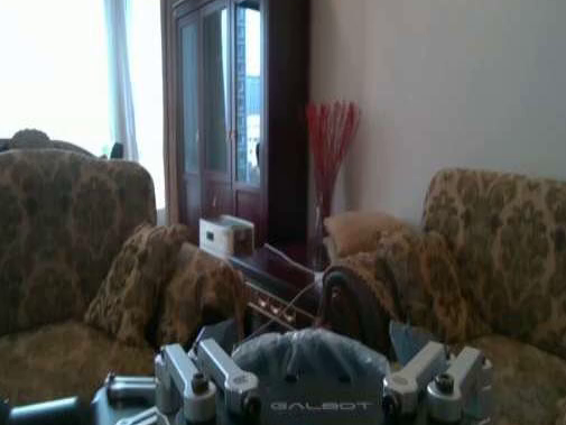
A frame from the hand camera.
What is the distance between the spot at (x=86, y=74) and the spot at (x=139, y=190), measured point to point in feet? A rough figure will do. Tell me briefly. About 7 ft apart.
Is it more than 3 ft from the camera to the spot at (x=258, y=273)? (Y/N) Y
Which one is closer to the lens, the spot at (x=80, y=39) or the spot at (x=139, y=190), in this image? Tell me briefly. The spot at (x=139, y=190) is closer to the camera.
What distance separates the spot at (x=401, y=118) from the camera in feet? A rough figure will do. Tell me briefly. 8 ft from the camera.
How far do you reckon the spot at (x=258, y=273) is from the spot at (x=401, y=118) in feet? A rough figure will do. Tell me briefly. That's roughly 4 ft.
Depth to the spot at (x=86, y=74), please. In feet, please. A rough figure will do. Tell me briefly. It's roughly 11 ft from the lens.
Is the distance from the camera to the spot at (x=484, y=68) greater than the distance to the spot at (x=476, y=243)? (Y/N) Y
